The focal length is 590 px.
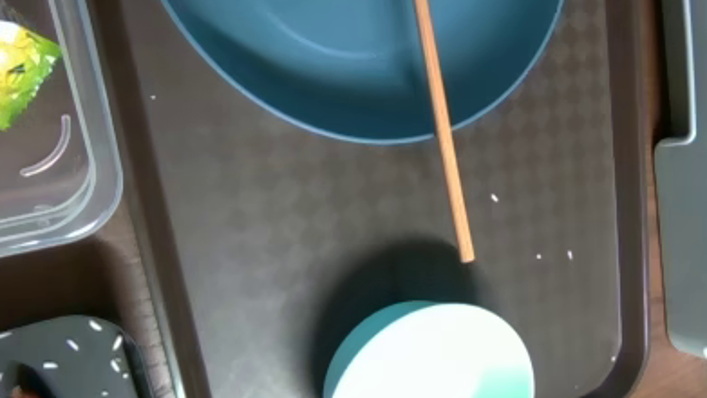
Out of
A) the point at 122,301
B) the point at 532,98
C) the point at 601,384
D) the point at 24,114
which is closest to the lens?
the point at 24,114

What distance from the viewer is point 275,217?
1.004 ft

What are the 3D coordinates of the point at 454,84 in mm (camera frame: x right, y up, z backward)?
(53, 60, -304)

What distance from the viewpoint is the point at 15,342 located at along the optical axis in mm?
276

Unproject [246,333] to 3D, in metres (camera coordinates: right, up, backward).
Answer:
(-0.053, -0.069, -0.309)

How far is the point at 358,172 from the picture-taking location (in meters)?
0.316

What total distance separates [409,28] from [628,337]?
26.3 cm

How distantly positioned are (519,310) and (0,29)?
0.293m

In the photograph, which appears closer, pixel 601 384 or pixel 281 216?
pixel 281 216

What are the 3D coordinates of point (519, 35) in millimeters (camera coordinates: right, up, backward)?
(87, 85, -299)

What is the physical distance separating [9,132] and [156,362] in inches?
4.69

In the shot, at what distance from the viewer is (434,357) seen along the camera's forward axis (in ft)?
1.108

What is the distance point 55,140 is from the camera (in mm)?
272

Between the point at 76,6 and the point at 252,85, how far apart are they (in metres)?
0.071

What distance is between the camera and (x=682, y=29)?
13.63 inches

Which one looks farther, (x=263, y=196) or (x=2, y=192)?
(x=263, y=196)

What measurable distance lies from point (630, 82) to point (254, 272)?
0.857 feet

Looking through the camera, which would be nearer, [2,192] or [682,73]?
[2,192]

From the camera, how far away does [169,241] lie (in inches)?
11.47

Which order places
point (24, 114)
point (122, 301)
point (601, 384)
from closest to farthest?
point (24, 114) < point (122, 301) < point (601, 384)

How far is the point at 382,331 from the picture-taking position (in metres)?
0.280

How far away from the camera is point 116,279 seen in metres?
0.288

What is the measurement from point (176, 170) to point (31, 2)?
0.086 metres
